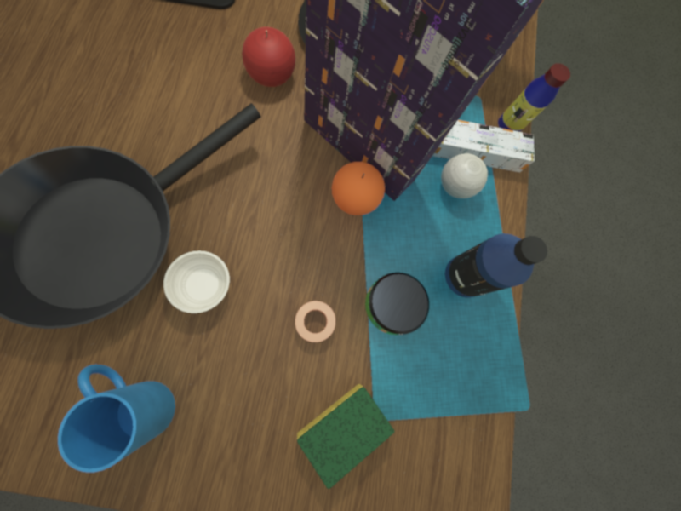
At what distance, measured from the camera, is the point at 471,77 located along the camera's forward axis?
0.290 meters

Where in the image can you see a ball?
(464, 175)

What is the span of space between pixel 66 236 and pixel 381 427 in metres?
0.490

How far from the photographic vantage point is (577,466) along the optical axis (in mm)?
1214

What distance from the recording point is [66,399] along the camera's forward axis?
0.424 metres

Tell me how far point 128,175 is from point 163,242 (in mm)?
113

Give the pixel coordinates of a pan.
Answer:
(87, 228)

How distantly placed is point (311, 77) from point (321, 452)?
1.554 ft

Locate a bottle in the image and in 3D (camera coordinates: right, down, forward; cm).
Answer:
[495,265], at (18.1, 1.1, 40.0)

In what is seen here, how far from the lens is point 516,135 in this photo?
1.802 feet

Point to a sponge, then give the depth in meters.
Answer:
[344, 435], 0.419 meters

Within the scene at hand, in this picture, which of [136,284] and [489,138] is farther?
[489,138]

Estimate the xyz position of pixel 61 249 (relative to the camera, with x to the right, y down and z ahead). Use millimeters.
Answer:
(-376, -7, 462)

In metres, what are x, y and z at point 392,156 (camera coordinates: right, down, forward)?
(0.068, -0.131, 0.454)

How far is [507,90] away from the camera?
621mm

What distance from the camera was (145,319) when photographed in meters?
0.457

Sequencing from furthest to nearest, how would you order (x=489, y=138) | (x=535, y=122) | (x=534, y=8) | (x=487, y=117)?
(x=535, y=122) → (x=487, y=117) → (x=489, y=138) → (x=534, y=8)

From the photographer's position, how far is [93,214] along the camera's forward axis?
1.568 feet

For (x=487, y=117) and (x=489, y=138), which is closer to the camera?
(x=489, y=138)

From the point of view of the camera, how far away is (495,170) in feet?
1.892

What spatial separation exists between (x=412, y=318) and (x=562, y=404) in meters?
1.173
